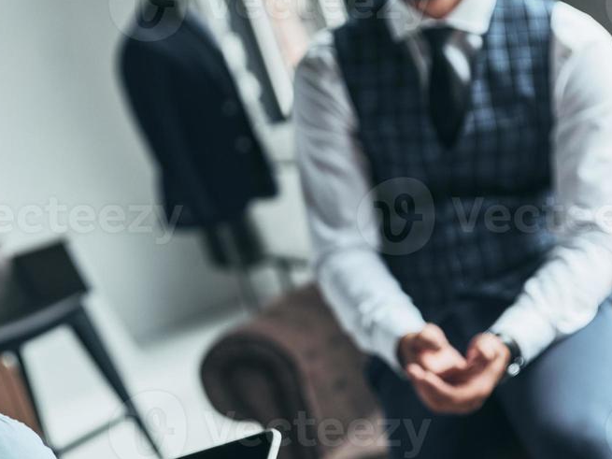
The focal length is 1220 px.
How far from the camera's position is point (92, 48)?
6.08 meters

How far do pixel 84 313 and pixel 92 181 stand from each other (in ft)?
7.97

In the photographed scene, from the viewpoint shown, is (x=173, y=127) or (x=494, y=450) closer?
(x=494, y=450)

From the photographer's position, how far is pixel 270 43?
528 centimetres

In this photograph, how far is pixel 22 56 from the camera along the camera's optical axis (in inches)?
232

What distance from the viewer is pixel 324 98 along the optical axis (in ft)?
6.56

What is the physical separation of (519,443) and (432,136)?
0.49 meters

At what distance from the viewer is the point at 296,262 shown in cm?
548

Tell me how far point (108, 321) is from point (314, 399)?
258 centimetres

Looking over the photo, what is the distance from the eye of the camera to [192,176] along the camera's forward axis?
4.32 metres

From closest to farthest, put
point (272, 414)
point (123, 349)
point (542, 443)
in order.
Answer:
point (542, 443), point (272, 414), point (123, 349)

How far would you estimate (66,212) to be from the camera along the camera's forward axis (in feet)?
19.6

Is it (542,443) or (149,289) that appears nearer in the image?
(542,443)

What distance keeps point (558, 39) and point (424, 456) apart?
0.67 meters

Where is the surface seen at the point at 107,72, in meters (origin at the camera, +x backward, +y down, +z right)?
(-6.11, -0.80, -1.00)

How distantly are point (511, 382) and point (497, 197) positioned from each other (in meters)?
0.31

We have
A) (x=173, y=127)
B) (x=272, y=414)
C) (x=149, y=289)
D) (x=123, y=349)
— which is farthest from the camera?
(x=149, y=289)

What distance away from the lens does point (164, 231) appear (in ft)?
19.4

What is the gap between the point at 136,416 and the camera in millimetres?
3841

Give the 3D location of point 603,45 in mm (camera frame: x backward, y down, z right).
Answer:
(-1896, -280, 450)

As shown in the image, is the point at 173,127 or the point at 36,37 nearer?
the point at 173,127

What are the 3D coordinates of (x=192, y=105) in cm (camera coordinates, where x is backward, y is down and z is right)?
(-421, -43, -40)

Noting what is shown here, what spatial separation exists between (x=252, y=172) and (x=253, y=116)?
1287mm
